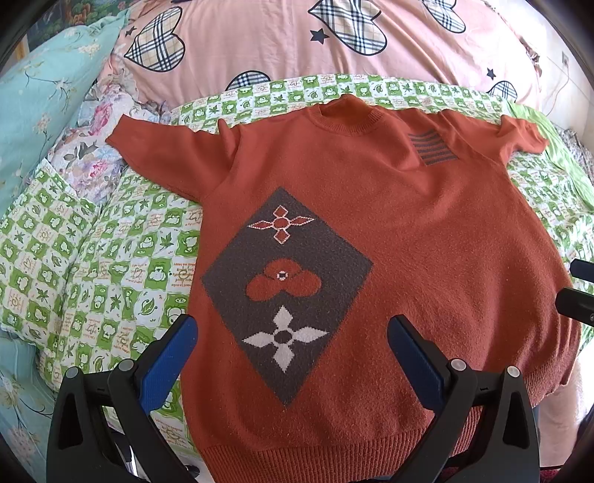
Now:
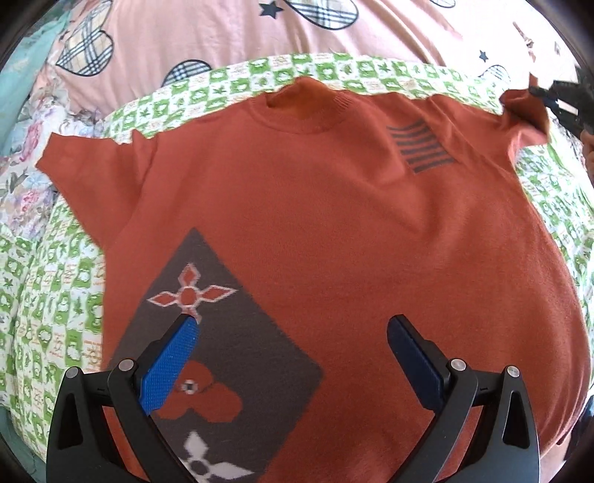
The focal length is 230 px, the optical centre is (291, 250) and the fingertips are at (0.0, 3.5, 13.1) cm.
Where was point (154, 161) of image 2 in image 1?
[240, 144]
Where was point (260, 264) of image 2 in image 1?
[329, 206]
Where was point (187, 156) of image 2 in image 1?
[266, 144]
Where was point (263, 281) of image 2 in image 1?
[332, 215]
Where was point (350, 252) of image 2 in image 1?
[385, 204]
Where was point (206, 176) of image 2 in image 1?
[284, 157]
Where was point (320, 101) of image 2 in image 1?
[361, 114]
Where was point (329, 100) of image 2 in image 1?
[367, 114]
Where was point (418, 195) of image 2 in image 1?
[428, 178]
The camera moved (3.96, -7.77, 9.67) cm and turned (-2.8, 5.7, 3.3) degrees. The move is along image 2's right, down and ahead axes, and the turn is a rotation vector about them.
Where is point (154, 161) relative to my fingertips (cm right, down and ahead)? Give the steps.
Match in image 1: (240, 144)
Lens distortion: too large to triangulate
Depth by eye ≈ 22.6 cm
Right of the camera ≈ -16.5 cm
Down from the camera ≈ -10.7 cm
Offset = (right, down, depth) - fingertips = (-16.5, -10.7, 22.6) - (0.0, 3.5, 13.1) = (-16.5, -14.2, 9.5) cm
Between the fingers? no
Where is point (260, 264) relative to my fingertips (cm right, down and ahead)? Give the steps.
Match in image 1: (329, 206)
Lens distortion: small
Corrected for the turn = (329, 206) rotated by (2.8, -5.7, -3.3) degrees = (303, 193)
Parallax in y = 193 - 264 = -71 px
Pixels from centre = 193 - 250 = -57 px
Depth = (focal length × move down - pixels from centre × move ahead) / parallax = (230 × (-7.77) - (-57) × 9.67) / (-71) = (-1787.1 - (-551.19)) / (-71) = -1235.91 / (-71) = 17.4 cm
Right of the camera = (x - centre x) × depth / focal length = (260 - 291) × 17.4 / 230 = -2.3 cm
Down from the camera = (y - centre y) × depth / focal length = (264 - 250) × 17.4 / 230 = 1.1 cm
Offset = (right, down, depth) - fingertips = (-2.3, 1.1, 17.4) - (0.0, 3.5, 13.1) = (-2.3, -2.4, 4.3) cm
Between the fingers? no
